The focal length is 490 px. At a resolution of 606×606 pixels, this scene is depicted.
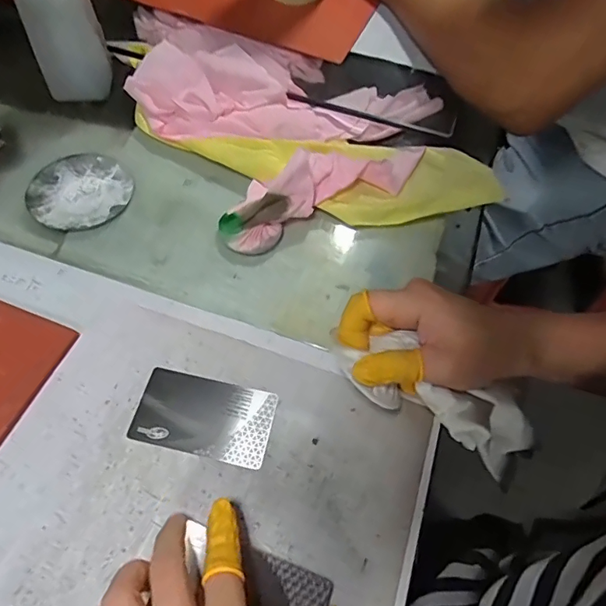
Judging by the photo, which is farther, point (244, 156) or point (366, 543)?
point (244, 156)

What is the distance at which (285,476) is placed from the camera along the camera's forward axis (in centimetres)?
30.2

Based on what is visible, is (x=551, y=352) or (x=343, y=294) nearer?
(x=551, y=352)

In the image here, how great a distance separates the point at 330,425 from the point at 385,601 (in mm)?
102

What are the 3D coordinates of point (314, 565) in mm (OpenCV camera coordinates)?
(6, 149, 277)

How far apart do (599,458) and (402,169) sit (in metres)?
0.289

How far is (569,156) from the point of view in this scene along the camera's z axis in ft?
2.084

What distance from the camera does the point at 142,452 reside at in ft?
1.002

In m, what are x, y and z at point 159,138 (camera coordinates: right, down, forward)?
(-0.133, -0.152, 0.450)

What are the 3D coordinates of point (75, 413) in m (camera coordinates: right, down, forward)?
(-0.148, 0.072, 0.316)

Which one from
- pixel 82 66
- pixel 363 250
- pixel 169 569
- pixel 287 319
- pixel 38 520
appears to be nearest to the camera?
pixel 169 569

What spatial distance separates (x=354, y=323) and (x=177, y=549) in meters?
0.155

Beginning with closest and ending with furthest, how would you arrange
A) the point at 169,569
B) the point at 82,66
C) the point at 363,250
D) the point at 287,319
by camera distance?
the point at 169,569 → the point at 287,319 → the point at 363,250 → the point at 82,66

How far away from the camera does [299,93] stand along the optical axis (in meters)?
0.463

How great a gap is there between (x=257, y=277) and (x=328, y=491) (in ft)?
0.549

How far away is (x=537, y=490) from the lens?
1.402 feet

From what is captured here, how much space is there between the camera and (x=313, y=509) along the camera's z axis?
0.293 meters

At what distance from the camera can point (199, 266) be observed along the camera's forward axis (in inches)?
15.21

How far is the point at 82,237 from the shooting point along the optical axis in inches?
15.50

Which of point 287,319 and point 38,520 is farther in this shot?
point 287,319

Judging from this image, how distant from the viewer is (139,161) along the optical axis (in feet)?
1.445

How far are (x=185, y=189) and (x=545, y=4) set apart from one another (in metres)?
0.334

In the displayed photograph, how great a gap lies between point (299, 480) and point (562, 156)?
1.844ft
